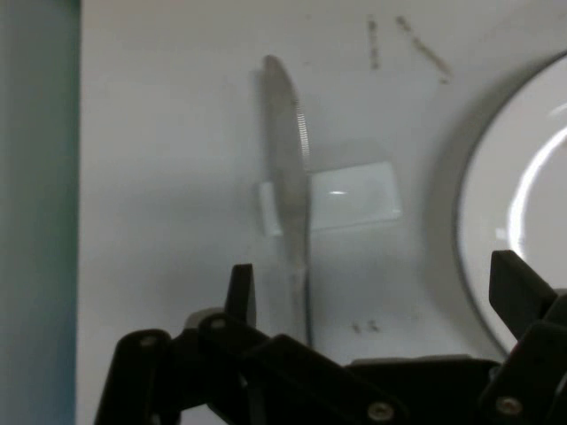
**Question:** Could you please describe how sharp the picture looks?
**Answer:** The picture looks rather soft and slightly blurry.

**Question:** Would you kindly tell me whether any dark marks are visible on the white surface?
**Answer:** Yes, there are a few small dark marks on the white surface.

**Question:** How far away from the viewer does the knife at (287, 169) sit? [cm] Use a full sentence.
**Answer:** Seen from the camera, the knife at (287, 169) lies at a depth of 31.1 centimeters.

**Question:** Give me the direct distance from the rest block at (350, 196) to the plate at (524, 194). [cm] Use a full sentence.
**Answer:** A string stretched from the rest block at (350, 196) to the plate at (524, 194) would measure 8.8 centimeters.

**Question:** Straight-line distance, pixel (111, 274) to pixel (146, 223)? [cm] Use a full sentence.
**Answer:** The distance of pixel (111, 274) from pixel (146, 223) is about 4.0 centimeters.

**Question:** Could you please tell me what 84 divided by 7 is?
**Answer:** 84 divided by 7 is 12.

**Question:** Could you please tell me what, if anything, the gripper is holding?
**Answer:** The gripper looks open and does not appear to be holding anything.

